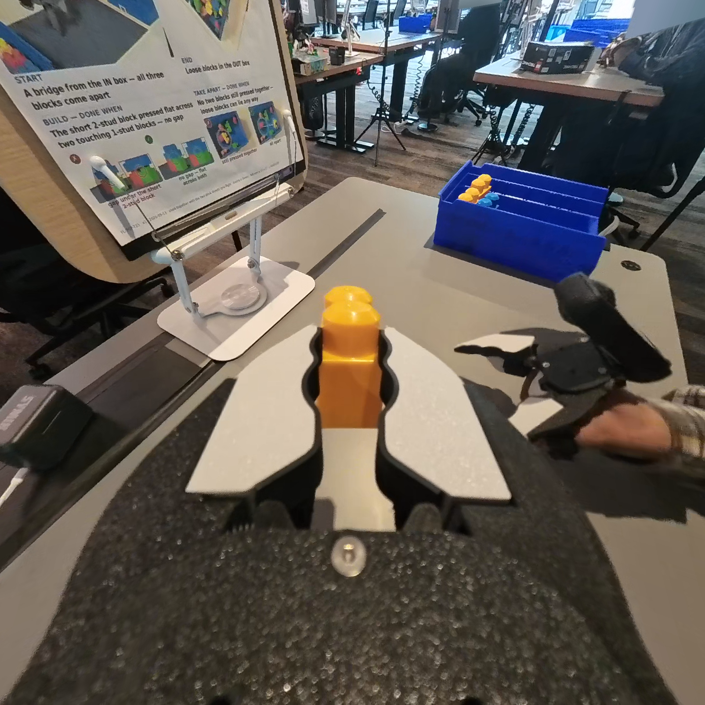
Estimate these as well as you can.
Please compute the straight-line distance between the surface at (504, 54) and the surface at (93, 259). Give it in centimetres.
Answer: 516.9
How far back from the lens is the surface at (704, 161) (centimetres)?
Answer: 292.7
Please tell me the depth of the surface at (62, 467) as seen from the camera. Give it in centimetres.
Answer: 32.3
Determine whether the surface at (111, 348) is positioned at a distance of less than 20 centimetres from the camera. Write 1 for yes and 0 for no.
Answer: 0
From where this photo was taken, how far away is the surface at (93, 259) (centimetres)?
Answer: 26.8
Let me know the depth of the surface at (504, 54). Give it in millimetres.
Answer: 3516
